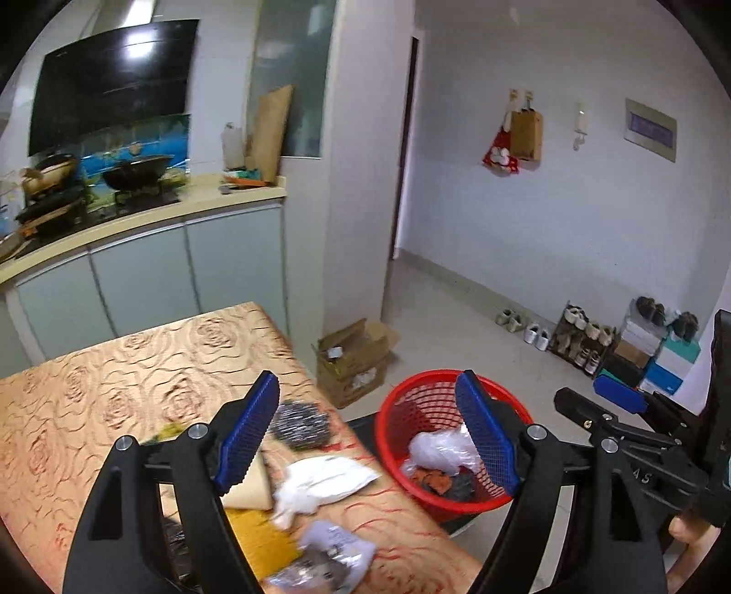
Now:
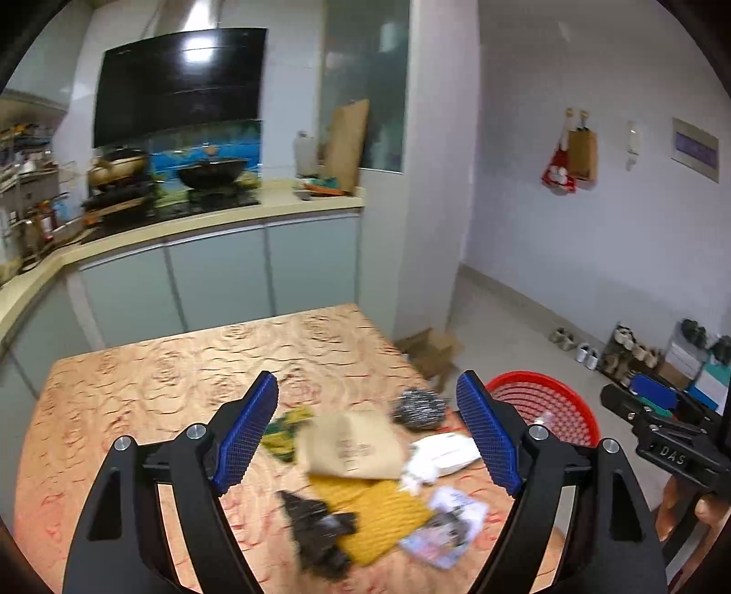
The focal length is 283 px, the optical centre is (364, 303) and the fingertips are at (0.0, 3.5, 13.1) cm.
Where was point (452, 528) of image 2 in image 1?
[327, 570]
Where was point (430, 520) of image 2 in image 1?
[300, 558]
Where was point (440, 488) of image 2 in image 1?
[316, 521]
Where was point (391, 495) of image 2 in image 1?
[255, 528]
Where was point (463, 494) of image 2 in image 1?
[343, 530]
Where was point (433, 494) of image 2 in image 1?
[308, 528]
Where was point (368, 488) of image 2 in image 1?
[235, 518]
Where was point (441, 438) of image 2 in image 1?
[319, 461]
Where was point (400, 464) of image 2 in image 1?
[273, 490]
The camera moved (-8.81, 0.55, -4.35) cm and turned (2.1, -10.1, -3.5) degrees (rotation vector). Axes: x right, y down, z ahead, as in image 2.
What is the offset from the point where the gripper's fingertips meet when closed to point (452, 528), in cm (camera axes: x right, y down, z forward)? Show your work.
Same point in image 1: (327, 570)
Lens distortion: too large to triangulate
Estimated depth ≈ 17.1 cm
Right of the camera ≈ 7.3 cm
Down from the camera ≈ 18.8 cm
From the fingertips = (right, down, depth) − fingertips = (7.3, 18.8, 17.1) − (0.0, 3.5, 13.1) = (7.3, 15.3, 4.0) cm
Between the fingers? no
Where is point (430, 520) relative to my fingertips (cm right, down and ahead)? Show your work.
Same point in image 1: (300, 558)
Lens distortion: too large to triangulate
Estimated depth ≈ 18.0 cm
Right of the camera ≈ 5.5 cm
Down from the camera ≈ 18.1 cm
From the fingertips = (right, down, depth) − fingertips = (5.5, 18.1, 18.0) − (0.0, 3.5, 13.1) = (5.5, 14.6, 4.9) cm
Between the fingers? no
